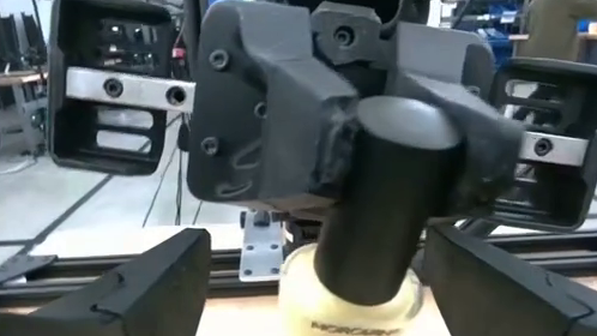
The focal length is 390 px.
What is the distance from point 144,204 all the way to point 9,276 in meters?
2.421

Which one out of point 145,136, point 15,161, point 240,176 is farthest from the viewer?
point 15,161

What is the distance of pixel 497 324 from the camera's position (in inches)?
3.02

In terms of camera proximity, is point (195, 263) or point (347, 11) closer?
point (195, 263)

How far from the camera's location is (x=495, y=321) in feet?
0.253

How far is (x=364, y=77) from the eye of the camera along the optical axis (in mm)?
133

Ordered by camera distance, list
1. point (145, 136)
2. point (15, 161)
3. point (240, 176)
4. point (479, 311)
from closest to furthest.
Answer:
point (479, 311) → point (240, 176) → point (145, 136) → point (15, 161)

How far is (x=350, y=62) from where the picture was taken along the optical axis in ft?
0.437

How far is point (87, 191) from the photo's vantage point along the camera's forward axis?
295.3 centimetres

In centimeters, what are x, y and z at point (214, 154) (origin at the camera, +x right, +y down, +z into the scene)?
(-2.4, -0.4, 10.9)

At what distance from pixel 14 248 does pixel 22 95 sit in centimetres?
236.2

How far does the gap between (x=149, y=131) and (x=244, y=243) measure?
14.94 inches

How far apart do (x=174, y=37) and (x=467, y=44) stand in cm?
9.1

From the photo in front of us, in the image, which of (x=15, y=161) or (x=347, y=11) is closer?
(x=347, y=11)

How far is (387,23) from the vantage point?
142 millimetres

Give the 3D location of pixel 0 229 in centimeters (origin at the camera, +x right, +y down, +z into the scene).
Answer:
(-190.5, 39.5, 236.7)

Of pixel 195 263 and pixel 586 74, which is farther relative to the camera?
pixel 586 74

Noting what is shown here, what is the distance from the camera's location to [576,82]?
0.139 m

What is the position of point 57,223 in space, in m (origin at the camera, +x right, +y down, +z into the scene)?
(-1.576, 0.365, 2.453)

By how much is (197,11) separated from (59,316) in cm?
94.3

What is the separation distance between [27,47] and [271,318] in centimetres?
514.4

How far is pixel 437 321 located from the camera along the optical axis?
0.390 meters

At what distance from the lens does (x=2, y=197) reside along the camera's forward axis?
9.408ft
